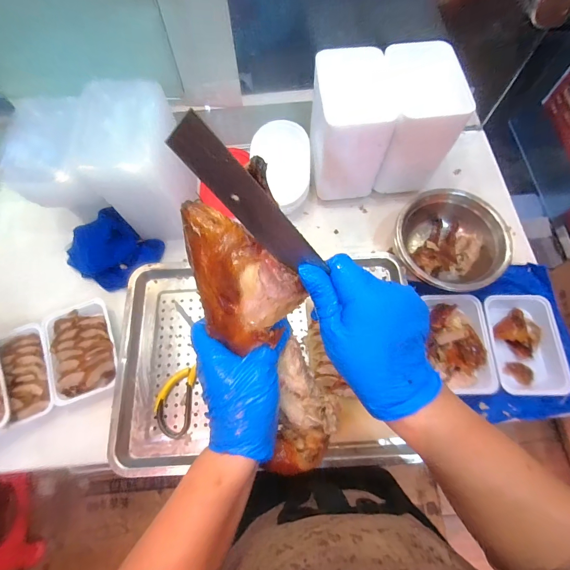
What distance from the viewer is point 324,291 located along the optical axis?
0.260 meters

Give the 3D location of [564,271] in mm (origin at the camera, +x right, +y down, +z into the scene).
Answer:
(980, -47, 1177)

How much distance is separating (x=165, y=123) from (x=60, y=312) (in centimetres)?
38.2

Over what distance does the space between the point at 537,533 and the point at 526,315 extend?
44.5 cm

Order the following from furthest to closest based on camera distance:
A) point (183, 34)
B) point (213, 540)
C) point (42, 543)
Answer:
point (42, 543)
point (183, 34)
point (213, 540)

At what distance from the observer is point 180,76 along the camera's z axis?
1.761ft

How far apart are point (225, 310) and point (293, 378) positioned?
0.092m

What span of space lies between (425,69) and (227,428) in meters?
0.600

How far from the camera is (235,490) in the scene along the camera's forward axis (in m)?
0.267

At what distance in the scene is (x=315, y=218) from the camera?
0.683m

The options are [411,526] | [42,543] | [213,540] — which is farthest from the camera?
[42,543]

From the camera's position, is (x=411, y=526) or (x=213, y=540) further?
(x=411, y=526)

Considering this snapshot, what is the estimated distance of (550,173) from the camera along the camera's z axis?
1.484 m

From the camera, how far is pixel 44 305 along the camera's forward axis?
0.665 meters

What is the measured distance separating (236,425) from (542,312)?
57.5 centimetres

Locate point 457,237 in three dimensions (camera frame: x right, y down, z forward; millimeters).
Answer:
(326, -90, 634)

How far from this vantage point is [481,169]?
71.2 centimetres

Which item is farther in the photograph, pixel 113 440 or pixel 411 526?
pixel 113 440

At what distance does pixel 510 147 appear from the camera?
1.690 m

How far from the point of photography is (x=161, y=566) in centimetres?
24.6

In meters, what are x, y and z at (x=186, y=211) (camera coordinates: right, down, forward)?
(-0.084, -0.063, 0.284)

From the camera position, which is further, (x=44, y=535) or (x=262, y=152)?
(x=44, y=535)

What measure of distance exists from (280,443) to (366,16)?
0.721 metres
